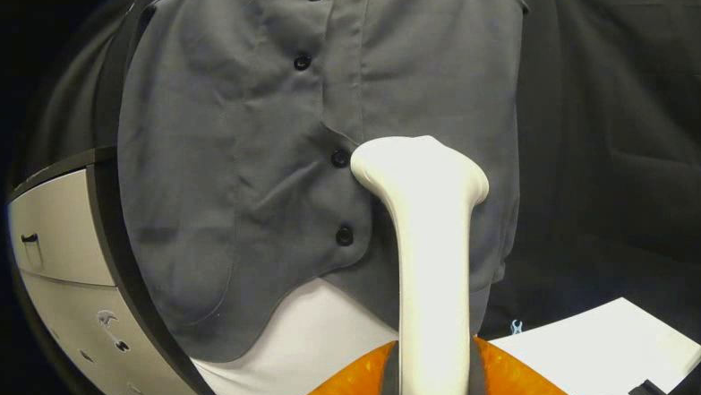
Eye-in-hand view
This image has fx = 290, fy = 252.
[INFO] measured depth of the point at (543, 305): 1043 mm
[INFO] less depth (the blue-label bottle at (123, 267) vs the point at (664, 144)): not visible
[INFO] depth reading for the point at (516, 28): 224 mm
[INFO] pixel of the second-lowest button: (339, 158)
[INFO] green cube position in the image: green cube not visible
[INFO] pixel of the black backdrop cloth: (661, 141)
